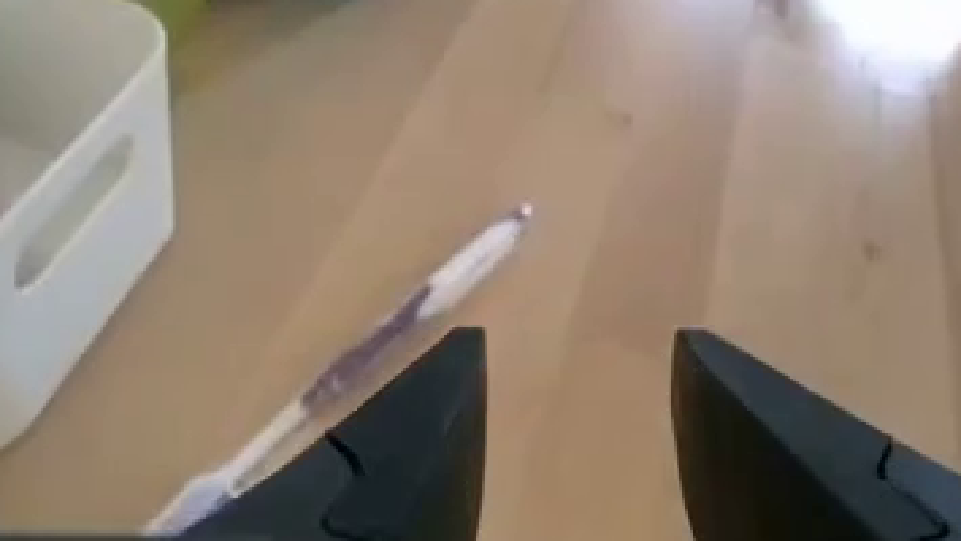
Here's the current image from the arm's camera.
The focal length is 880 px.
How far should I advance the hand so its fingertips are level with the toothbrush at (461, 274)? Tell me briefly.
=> 8.0 in more.
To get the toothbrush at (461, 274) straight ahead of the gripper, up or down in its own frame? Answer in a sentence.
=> Shift down.
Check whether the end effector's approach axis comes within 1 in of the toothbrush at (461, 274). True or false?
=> false
